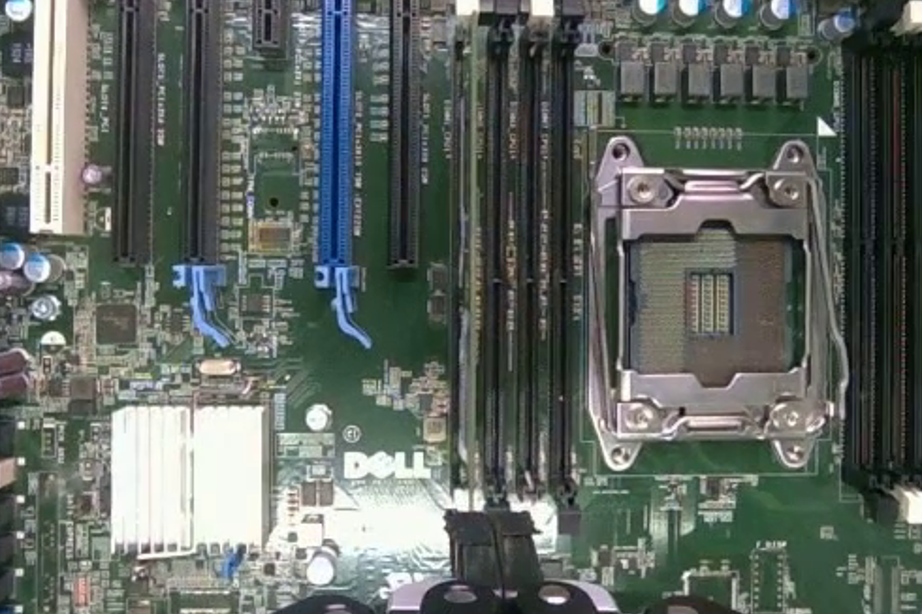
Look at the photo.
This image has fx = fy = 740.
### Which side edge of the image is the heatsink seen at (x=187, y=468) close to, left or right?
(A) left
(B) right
A

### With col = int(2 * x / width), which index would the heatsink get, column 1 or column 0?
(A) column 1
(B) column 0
B

